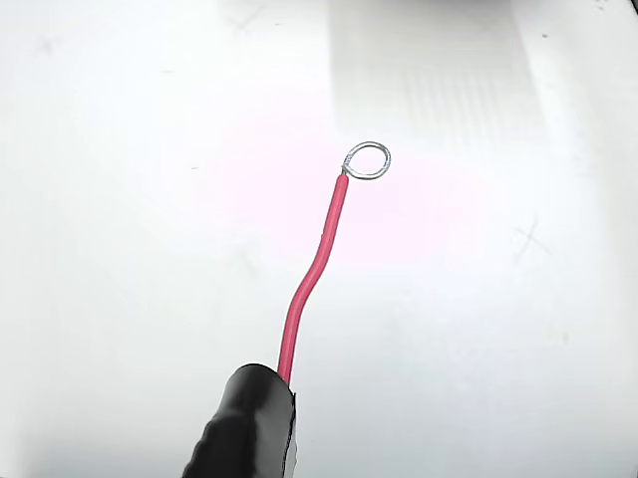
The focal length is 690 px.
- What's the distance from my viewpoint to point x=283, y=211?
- 26.1 cm.
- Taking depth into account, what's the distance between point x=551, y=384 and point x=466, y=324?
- It comes to 3.9 cm.
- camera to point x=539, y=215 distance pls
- Estimated at 25.5 cm.
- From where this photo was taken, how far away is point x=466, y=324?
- Roughly 23.8 cm from the viewpoint.
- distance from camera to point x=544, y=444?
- 21.6 cm or so.
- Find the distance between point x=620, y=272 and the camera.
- Estimated at 24.3 cm.
